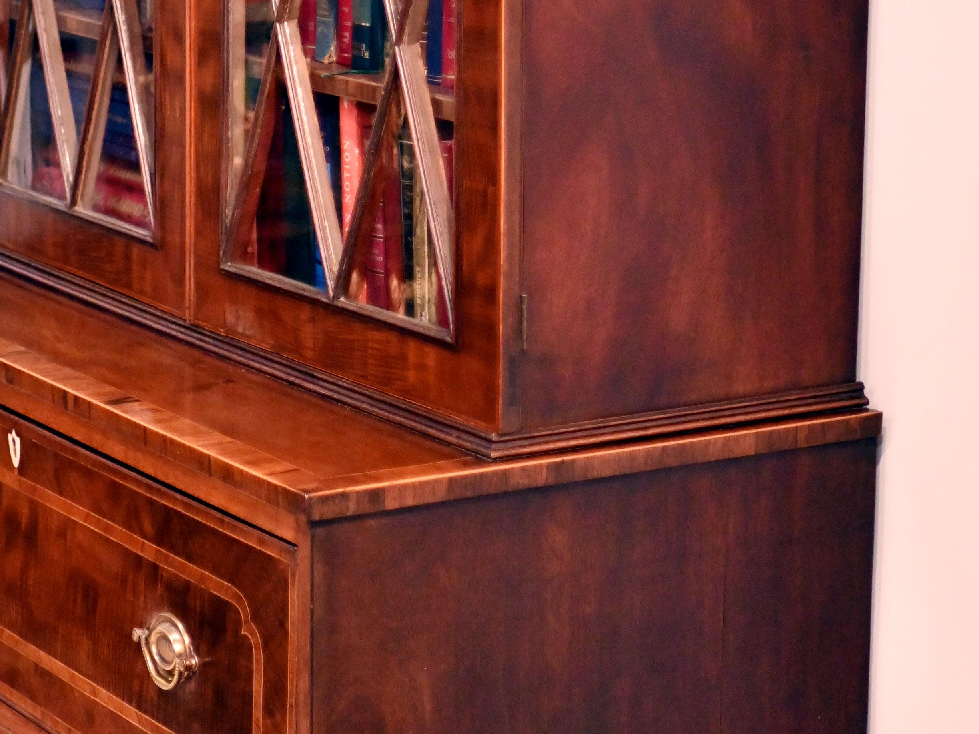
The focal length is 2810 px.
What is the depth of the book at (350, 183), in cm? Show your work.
Edges: (352, 102), (352, 298)
True span ≈ 14.3 cm
Span in pixels = 298 - 102 = 196 px
Distance from the camera = focal length × true span / span in pixels = 2810 × 14.3 / 196 = 205.0 cm
